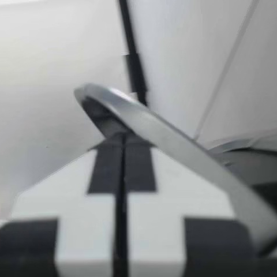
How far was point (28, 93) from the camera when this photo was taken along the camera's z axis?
2.632ft

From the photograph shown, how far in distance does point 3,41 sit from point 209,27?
463mm

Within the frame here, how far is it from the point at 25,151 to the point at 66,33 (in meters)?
0.28

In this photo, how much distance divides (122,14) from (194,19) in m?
0.24

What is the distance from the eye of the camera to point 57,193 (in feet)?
0.24

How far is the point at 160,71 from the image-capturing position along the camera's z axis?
685 millimetres

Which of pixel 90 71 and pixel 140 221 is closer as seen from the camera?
pixel 140 221

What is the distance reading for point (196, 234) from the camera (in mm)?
61

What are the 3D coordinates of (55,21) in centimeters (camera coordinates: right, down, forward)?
(-17.3, -24.5, 76.2)

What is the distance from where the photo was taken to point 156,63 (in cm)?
68.9

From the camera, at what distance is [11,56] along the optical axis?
30.63 inches

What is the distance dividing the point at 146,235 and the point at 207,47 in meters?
0.51

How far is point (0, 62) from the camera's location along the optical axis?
78.1 cm

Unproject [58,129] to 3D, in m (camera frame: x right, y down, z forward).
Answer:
(-0.183, -0.020, 0.827)

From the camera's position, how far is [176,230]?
62 mm

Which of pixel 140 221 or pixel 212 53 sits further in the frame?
pixel 212 53

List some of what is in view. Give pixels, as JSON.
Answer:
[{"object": "silver handle", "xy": [168, 139]}]

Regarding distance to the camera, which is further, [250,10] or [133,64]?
[133,64]
